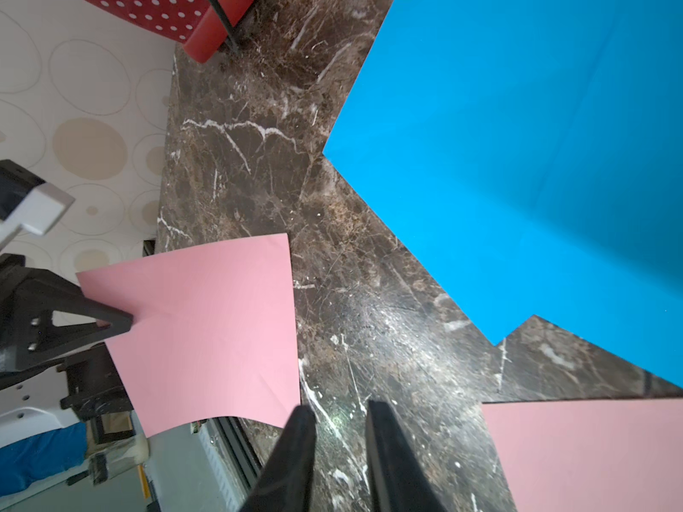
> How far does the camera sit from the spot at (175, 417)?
271 millimeters
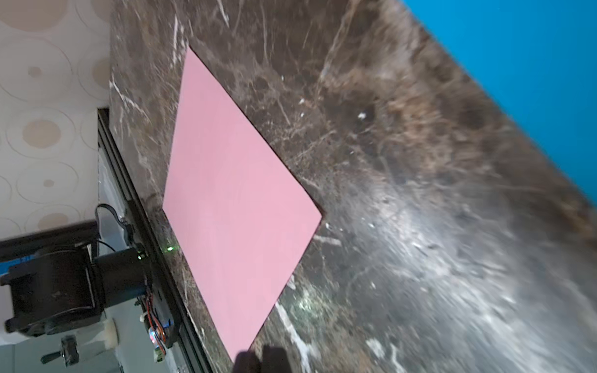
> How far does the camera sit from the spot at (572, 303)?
110 millimeters
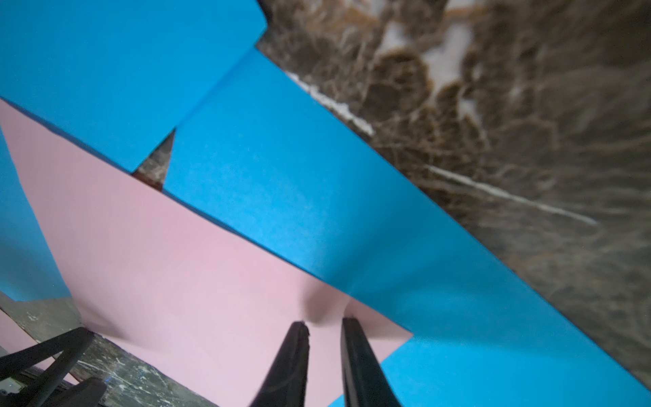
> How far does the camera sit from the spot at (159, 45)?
60 millimeters
